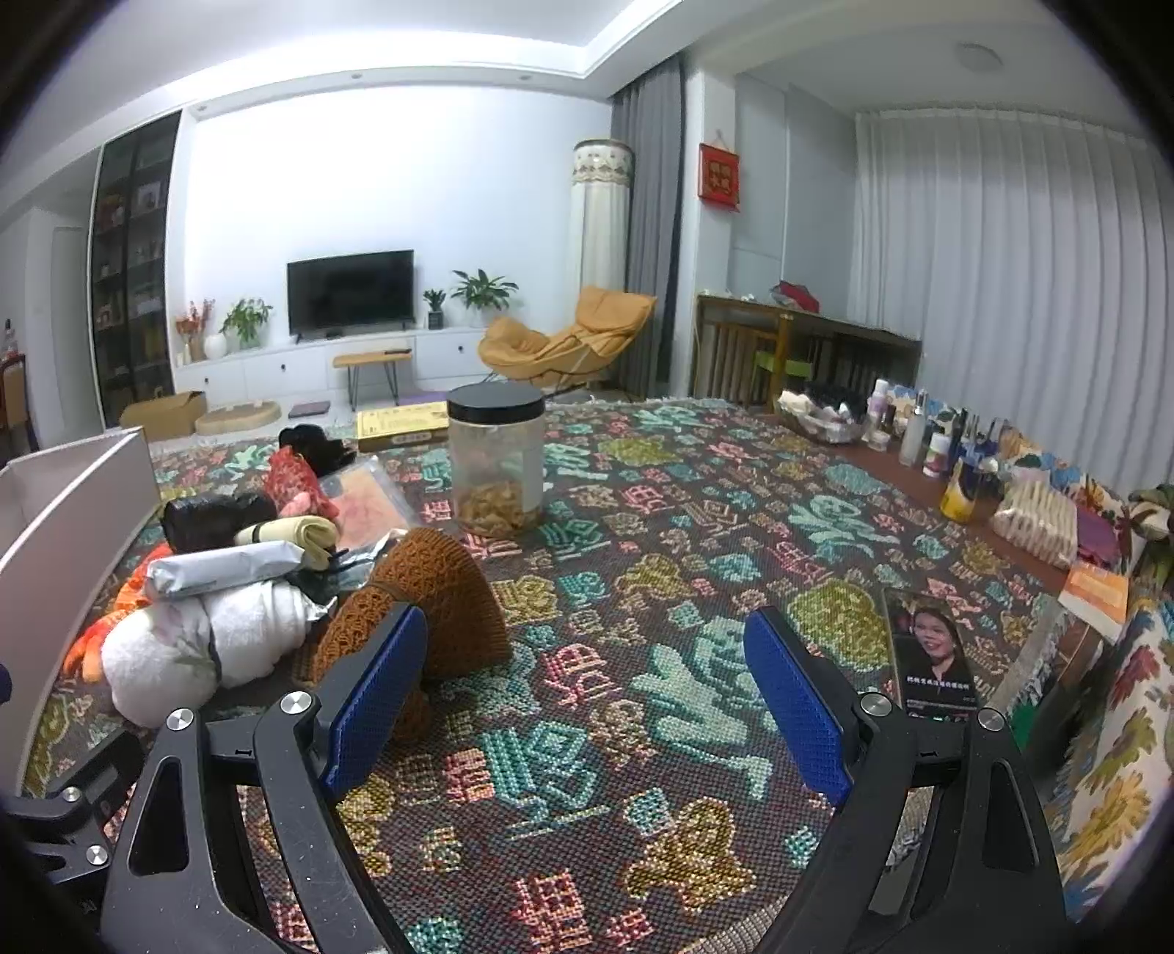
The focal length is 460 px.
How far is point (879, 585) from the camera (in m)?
0.335
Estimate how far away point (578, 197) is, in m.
2.512
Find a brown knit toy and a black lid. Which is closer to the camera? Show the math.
Brown knit toy: pixel (434, 595), depth ≈ 21.8 cm
Black lid: pixel (495, 405), depth ≈ 34.5 cm
Comparison: 21.8 < 34.5
Answer: brown knit toy
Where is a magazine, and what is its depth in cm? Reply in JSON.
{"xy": [929, 654], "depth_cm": 24.6}
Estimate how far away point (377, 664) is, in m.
0.083
